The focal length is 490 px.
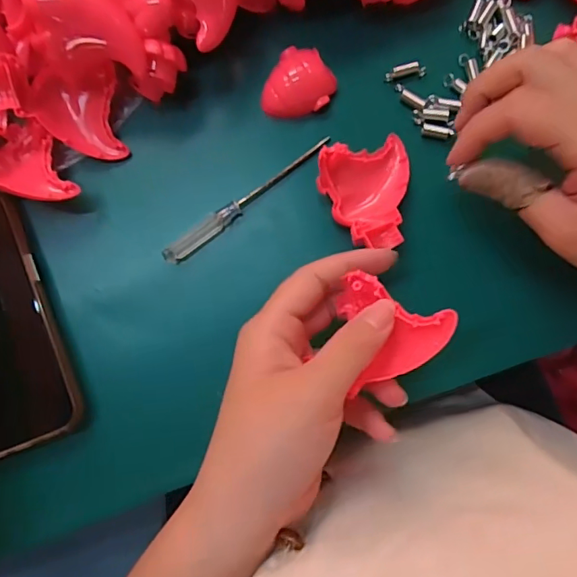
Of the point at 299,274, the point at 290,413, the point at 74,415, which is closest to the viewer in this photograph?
the point at 290,413

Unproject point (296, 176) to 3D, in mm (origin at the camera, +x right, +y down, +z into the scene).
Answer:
(5, -68, 297)

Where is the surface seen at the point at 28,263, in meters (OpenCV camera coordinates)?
(-0.150, -0.015, 0.282)

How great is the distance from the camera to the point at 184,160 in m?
0.309

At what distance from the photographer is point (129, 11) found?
0.842 feet

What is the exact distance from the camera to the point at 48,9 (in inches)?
9.70

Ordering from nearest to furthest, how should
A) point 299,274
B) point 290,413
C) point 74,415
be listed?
point 290,413 → point 299,274 → point 74,415

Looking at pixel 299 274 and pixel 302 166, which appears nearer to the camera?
pixel 299 274

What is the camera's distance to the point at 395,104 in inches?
11.68

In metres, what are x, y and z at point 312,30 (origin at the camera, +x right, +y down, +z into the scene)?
(0.015, -0.157, 0.298)

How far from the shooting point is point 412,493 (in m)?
0.227

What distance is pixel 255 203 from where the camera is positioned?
29.8 cm

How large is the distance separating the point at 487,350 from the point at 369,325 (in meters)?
0.114

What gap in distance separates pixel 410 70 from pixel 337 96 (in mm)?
45

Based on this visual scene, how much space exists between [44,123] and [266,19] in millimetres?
143

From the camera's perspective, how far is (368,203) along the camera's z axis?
0.917ft

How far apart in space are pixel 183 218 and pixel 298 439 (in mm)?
172

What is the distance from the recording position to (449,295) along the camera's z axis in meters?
0.298

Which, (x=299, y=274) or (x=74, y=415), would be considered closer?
(x=299, y=274)

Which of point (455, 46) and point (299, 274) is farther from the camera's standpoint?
point (455, 46)

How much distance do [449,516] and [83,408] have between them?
0.204 meters

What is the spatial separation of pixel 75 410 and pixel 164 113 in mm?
184

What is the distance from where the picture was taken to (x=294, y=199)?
301 mm
